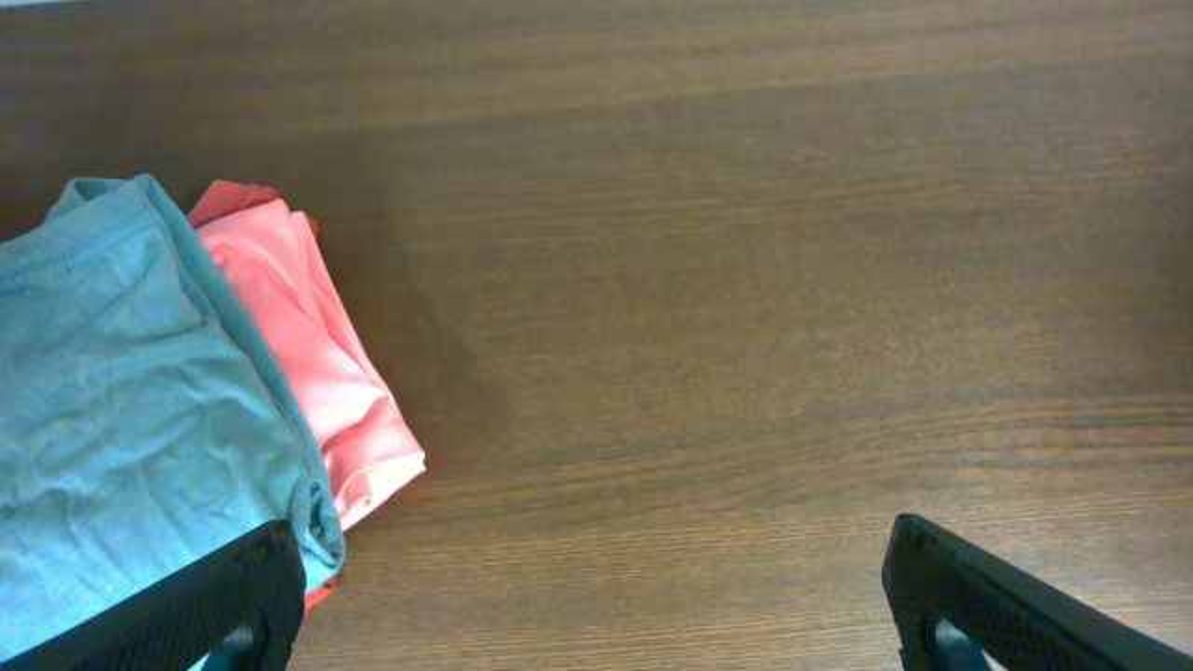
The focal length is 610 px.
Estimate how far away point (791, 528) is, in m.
0.320
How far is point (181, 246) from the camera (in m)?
0.297
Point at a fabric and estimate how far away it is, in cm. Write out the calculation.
Position in the image: (258, 241)
Edge pixels: (246, 211), (387, 498)
Apparent size = √((387 − 246)² + (498 − 211)²) = 320 px
True size ≈ 17.0 cm
Depth = focal length × true size ÷ apparent size = 610 × 17.0 ÷ 320 = 32.4 cm
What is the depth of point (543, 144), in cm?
40.6
